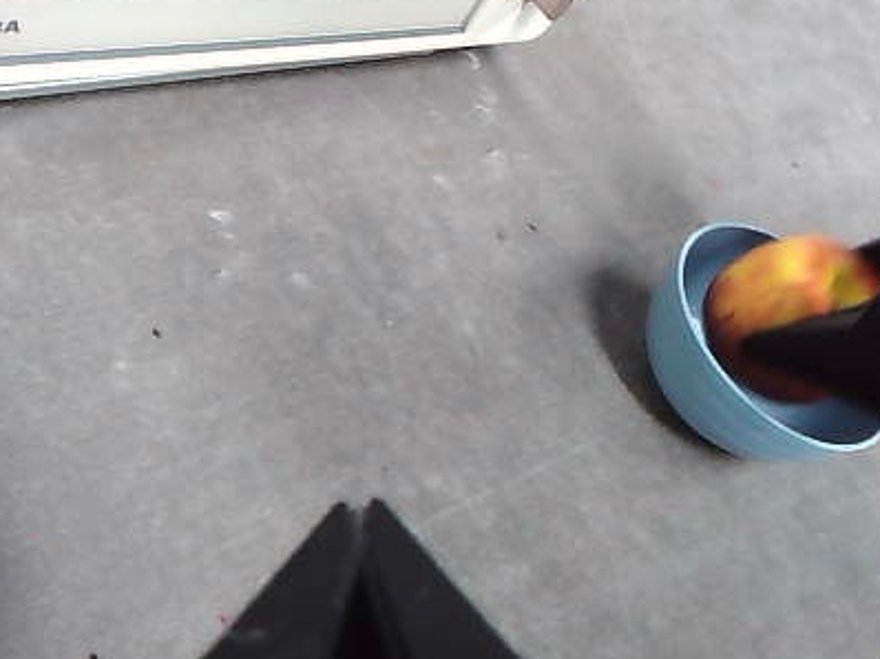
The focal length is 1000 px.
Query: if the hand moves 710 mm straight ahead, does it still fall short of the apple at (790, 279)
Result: no
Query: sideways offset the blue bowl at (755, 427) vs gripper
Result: The left/right gap between the gripper fingers and the blue bowl at (755, 427) measures 166 mm to the right.
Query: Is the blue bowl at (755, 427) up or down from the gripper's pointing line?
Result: For pointing at the blue bowl at (755, 427), the required vertical shift in gripper coordinates is down.
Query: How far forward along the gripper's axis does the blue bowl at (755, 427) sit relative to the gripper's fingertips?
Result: To be level with the blue bowl at (755, 427), the gripper must still advance 275 mm.
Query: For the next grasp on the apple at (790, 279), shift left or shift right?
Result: To line up with the apple at (790, 279), the gripper must shift right.
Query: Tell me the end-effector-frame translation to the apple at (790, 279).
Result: In the end effector's own frame, reaching the apple at (790, 279) takes a move of 187 mm to the right, 81 mm down and 311 mm forward.
